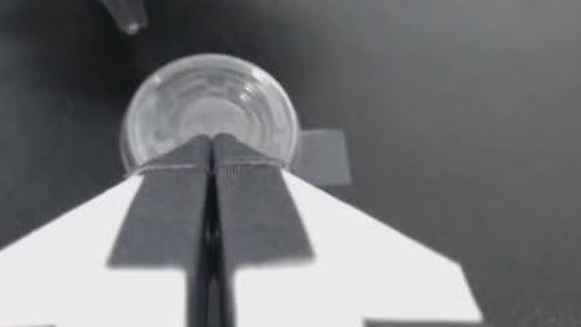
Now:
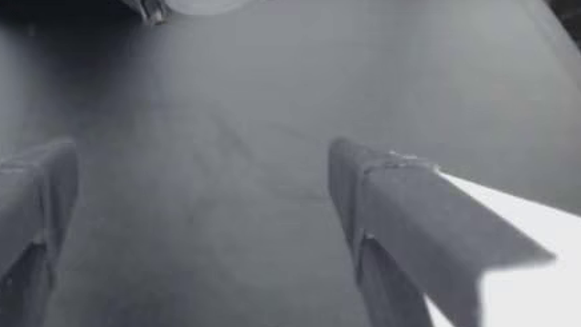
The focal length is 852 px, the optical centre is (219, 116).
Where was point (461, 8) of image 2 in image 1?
out of view
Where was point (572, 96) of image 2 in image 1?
out of view
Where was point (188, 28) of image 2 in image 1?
out of view
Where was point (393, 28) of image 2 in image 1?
out of view
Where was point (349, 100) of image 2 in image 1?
out of view
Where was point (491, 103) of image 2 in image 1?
out of view
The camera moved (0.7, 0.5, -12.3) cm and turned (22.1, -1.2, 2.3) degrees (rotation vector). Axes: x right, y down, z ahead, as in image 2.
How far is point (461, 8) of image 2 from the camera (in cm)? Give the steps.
Same point in image 1: out of view, so can't triangulate
Depth ~ 54.7 cm
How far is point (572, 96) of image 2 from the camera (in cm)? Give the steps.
Same point in image 1: out of view, so can't triangulate
Depth ~ 48.0 cm
